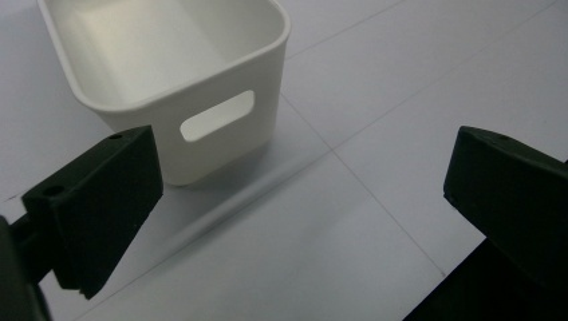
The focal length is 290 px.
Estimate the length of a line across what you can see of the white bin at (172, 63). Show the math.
True size ≈ 9.4 cm
Edge pixels: (73, 92), (279, 92)
Apparent size = 279 - 73 = 206 px
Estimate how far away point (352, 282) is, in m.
0.173
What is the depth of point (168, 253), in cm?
17.7
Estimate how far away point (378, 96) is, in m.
0.239
